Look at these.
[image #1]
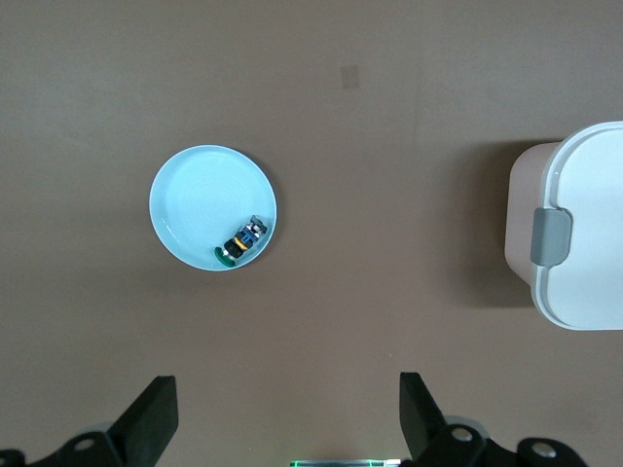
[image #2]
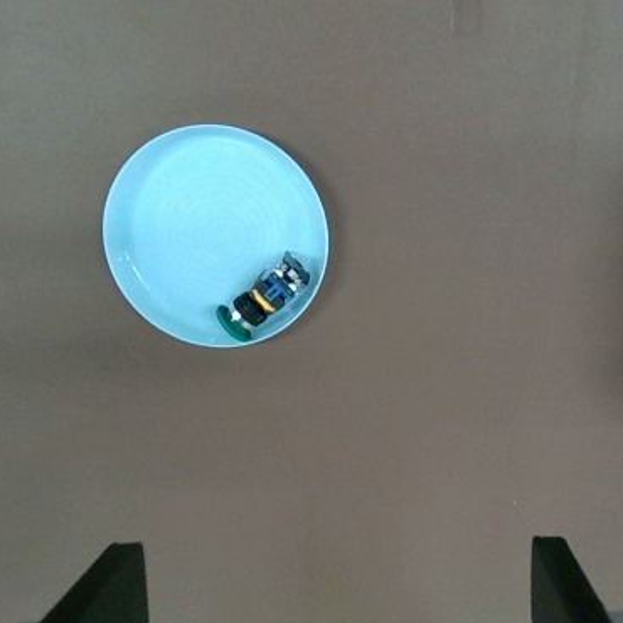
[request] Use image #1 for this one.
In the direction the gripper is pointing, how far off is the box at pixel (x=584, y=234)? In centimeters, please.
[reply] 24.8cm
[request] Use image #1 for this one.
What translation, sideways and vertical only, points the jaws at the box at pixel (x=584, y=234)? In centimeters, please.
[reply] right 30.3cm, up 4.4cm
